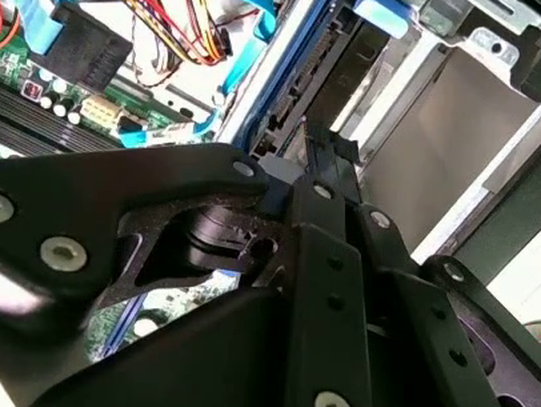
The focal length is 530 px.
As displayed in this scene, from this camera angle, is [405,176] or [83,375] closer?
[83,375]

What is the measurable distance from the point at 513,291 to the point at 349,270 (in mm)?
356

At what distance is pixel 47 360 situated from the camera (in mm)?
69

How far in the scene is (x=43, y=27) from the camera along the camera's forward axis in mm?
104

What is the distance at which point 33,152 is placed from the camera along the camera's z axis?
334mm

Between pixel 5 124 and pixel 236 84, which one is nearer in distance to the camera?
pixel 236 84

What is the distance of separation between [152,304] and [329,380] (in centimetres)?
34.6

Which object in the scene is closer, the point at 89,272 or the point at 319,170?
the point at 89,272

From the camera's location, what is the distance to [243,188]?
0.109 m

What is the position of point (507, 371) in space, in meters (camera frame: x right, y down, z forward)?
(0.047, 0.033, 0.103)

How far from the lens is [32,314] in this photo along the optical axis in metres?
0.067

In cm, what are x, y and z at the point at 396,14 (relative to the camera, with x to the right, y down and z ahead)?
(3.7, -5.5, 15.1)

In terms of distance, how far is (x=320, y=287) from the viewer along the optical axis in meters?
0.085

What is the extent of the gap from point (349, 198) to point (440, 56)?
20.9cm

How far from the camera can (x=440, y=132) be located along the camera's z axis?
0.262 m

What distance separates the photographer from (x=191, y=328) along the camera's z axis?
0.076 m

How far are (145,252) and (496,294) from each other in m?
0.365

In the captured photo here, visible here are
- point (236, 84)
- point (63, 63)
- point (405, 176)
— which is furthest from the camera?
point (405, 176)

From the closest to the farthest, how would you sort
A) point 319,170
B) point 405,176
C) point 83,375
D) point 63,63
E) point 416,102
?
point 83,375 → point 63,63 → point 319,170 → point 405,176 → point 416,102

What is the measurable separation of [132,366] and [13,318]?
0.054ft

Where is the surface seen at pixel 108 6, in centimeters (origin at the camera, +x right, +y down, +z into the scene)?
(-9.3, -11.4, 30.2)

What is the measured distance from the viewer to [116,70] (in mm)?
112

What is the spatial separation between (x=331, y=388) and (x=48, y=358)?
0.037 metres
